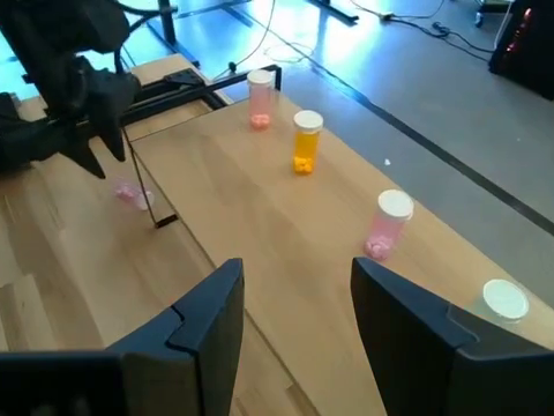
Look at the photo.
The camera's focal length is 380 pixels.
Would moving the white cap near (308, 120) a bit to the right, as the camera sees it, bring it sideways closer to the pink bottle near (395, 209)?
Answer: Yes
Which way, right or left, would I slide the gripper in a photo edit to move it away from the pink bottle near (395, 209)?
Answer: Left
